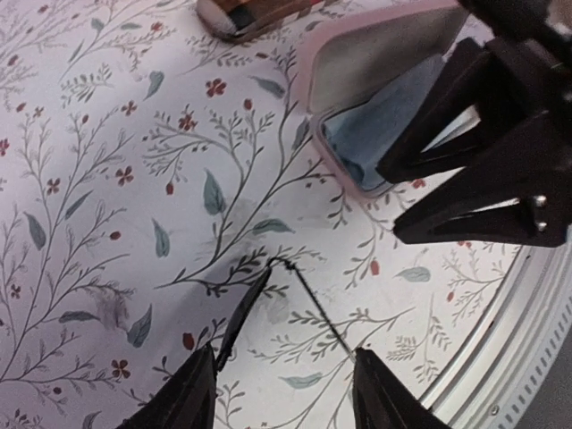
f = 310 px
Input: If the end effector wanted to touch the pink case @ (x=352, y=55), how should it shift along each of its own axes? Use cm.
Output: 4.1 to the right; 10.0 up; 12.7 forward
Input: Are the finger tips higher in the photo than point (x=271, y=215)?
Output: no
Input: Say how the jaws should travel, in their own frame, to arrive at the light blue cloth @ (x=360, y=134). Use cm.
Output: 5.4 to the right; 4.6 up; 14.9 forward
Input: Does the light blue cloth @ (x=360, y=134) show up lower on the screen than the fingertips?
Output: no
